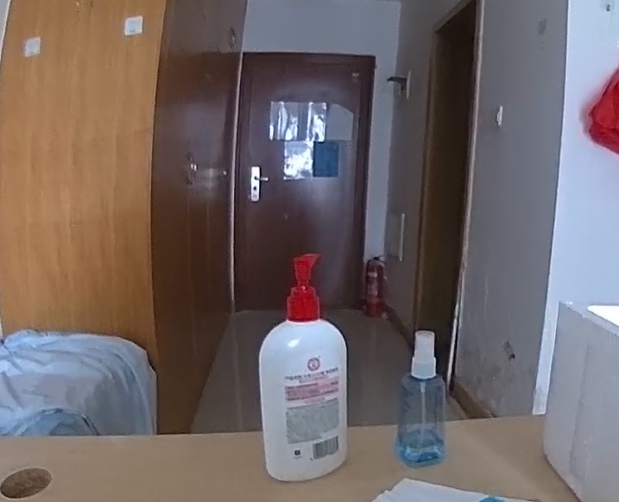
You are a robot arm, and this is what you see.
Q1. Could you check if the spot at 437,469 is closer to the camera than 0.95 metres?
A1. yep

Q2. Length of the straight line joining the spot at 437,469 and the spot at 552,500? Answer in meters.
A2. 0.12 metres

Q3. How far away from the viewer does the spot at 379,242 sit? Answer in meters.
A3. 4.21 metres

